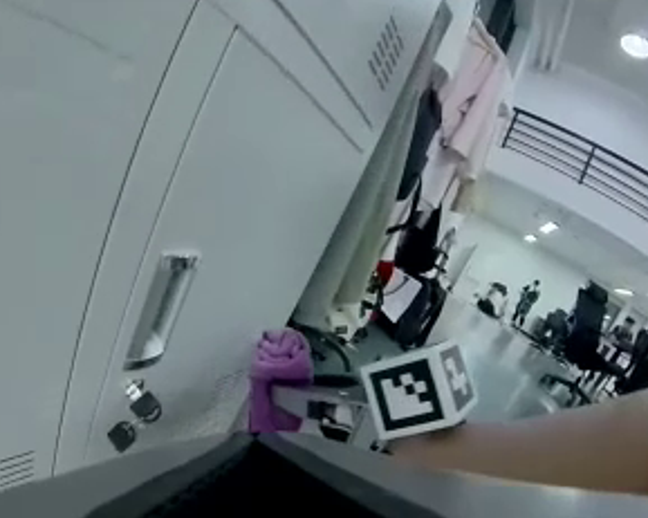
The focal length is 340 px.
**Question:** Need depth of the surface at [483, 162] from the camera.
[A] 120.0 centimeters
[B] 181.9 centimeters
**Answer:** [A] 120.0 centimeters

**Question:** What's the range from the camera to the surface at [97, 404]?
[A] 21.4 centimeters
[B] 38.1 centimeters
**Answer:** [A] 21.4 centimeters

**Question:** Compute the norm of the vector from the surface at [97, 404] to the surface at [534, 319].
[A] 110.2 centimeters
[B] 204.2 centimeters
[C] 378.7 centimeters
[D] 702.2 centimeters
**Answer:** [D] 702.2 centimeters

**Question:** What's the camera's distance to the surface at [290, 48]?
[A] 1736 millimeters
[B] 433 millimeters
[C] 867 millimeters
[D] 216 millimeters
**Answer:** [D] 216 millimeters

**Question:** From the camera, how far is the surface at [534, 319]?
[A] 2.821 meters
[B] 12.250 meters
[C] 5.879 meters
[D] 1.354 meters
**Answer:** [C] 5.879 meters

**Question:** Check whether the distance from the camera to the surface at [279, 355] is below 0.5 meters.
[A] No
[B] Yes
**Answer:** [B] Yes

